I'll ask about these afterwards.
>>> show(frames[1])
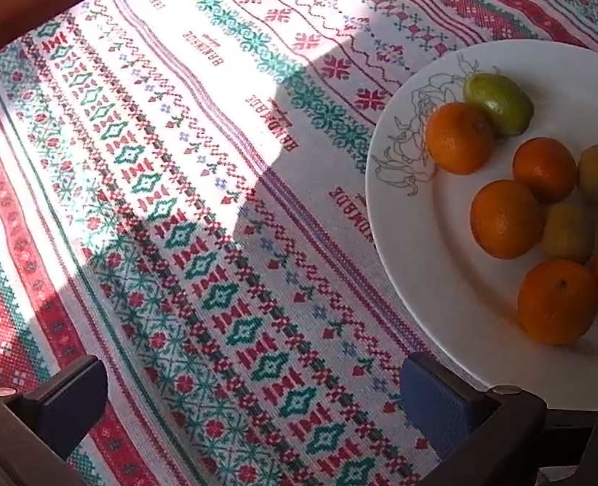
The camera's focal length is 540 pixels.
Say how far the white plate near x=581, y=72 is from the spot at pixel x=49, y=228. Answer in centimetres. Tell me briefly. roughly 28.6cm
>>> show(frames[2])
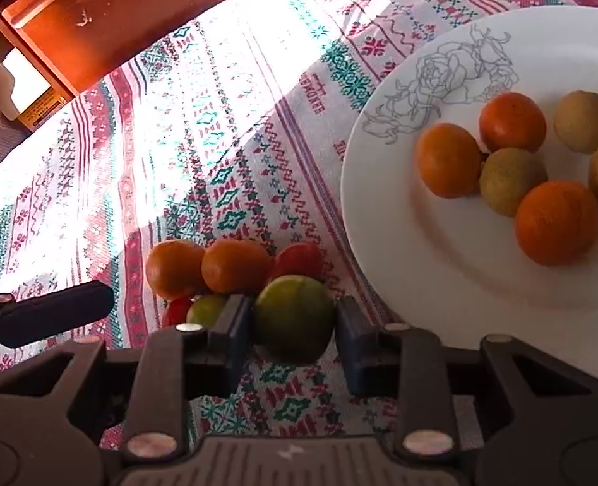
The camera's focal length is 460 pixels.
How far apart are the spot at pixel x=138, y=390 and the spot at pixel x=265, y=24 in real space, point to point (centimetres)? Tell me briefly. ~31.9cm
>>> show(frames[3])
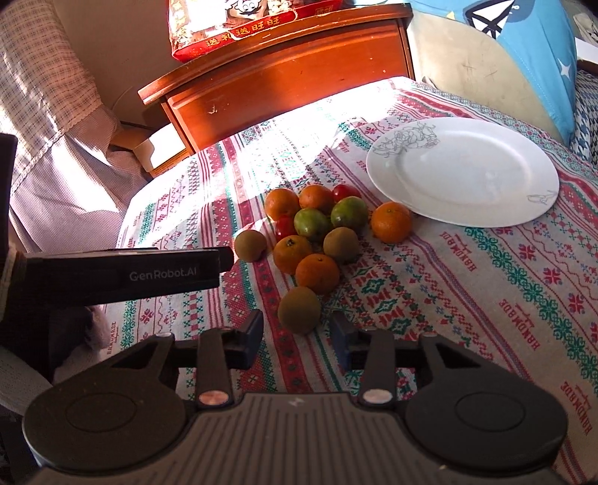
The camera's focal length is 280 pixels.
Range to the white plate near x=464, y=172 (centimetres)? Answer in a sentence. That's 22.4cm.
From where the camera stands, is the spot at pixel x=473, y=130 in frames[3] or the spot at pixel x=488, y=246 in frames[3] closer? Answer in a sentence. The spot at pixel x=488, y=246 in frames[3] is in front.
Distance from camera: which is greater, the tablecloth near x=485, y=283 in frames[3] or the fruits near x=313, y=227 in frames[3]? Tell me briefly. Farther: the fruits
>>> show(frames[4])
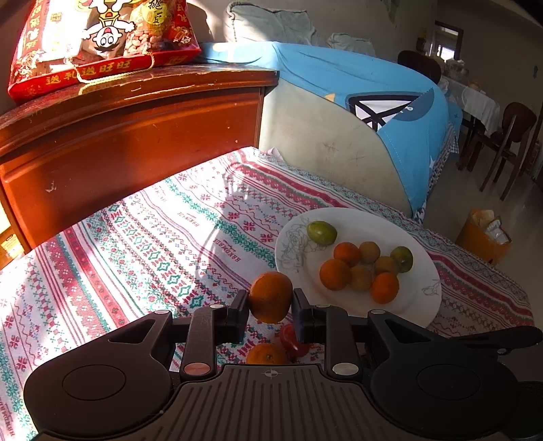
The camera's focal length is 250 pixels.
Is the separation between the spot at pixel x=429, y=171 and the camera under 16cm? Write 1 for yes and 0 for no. 0
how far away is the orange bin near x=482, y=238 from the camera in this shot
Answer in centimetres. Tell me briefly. Close to 55.2cm.
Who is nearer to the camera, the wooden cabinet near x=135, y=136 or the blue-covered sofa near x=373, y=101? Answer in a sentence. It looks like the wooden cabinet is nearer.
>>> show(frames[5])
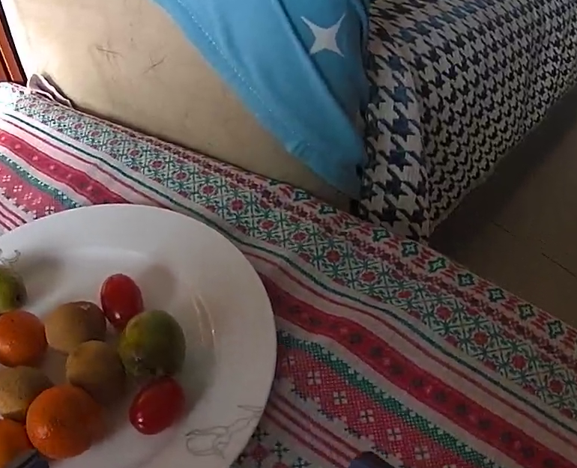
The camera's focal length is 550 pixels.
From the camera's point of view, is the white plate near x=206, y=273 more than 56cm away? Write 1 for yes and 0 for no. 0
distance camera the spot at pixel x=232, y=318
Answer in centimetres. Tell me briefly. About 25.7cm from the camera.
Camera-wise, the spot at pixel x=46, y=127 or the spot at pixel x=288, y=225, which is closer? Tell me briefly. Looks like the spot at pixel x=288, y=225.
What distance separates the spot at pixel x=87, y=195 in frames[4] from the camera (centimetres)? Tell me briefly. Estimated at 25.6cm.
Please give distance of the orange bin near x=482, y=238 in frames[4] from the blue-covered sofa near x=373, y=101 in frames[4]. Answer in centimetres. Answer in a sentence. I get 56.0cm.
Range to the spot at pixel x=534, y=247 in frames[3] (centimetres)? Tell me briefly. 15.0cm.
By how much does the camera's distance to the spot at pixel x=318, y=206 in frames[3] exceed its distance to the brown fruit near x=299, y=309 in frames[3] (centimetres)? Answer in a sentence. It's 6.5cm farther away.
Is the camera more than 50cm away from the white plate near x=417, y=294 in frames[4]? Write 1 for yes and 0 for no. 0
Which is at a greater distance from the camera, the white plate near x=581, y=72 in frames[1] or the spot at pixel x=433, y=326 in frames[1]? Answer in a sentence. The white plate near x=581, y=72 in frames[1] lies farther out.
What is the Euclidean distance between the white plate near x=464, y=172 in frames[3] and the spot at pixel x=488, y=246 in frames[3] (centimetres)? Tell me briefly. Around 9.7cm, point to point.
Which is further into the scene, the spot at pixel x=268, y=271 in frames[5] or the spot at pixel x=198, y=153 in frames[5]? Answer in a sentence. My answer is the spot at pixel x=198, y=153 in frames[5].
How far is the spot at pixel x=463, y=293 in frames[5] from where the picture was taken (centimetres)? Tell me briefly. About 26.9cm from the camera.
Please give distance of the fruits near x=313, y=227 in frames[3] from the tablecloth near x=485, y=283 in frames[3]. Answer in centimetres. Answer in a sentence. I get 13.4cm.
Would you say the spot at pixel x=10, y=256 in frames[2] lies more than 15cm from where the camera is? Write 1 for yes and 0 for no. 1
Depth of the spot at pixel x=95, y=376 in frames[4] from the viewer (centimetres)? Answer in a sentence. It's roughly 4.7cm from the lens.
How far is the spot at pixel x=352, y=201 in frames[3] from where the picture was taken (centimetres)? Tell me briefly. About 21.2cm.
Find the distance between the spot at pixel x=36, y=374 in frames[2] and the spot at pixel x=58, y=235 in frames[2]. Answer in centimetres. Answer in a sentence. My estimate is 26.8cm.
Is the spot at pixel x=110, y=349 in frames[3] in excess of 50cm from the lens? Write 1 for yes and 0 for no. 0
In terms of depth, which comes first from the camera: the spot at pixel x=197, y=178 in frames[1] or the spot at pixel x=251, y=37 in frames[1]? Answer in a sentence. The closer one is the spot at pixel x=197, y=178 in frames[1].
